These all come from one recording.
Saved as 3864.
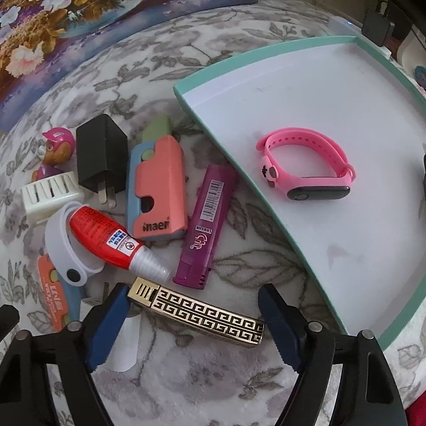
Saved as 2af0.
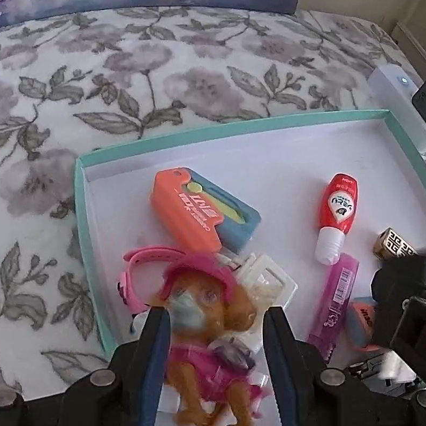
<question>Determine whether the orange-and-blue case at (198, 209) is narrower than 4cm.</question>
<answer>Nope.</answer>
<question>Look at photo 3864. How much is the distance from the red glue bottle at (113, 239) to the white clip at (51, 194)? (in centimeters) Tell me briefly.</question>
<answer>Looks like 6.6cm.</answer>
